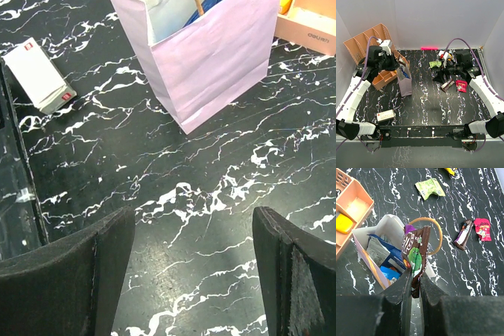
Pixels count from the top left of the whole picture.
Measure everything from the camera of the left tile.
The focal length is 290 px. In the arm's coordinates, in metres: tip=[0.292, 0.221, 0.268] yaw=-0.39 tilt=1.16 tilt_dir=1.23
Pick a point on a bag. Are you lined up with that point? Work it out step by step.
Bag: pixel (209, 56)
Spot straight below the gripper: (219, 241)
Gap right in the image ≈ 0.002 m
Gap up in the image ≈ 0.164 m
Image right, in the arm's axes = (cos(yaw), sin(yaw)) = (cos(-0.39), sin(-0.39)) = (0.925, -0.380)
Image up, in the arm's axes = (-sin(yaw), cos(yaw)) = (0.380, 0.925)
Move = gap right × image right + gap up × image up = 0.002 × (0.925, -0.380) + 0.164 × (0.380, 0.925) = (0.064, 0.151) m
Target = tip + move = (0.292, 0.221) + (0.064, 0.151) = (0.356, 0.372) m
Distance to move = √(0.064² + 0.151²) = 0.164 m
Lined up (within 0.02 m)? 0.164 ≥ 0.02, so no
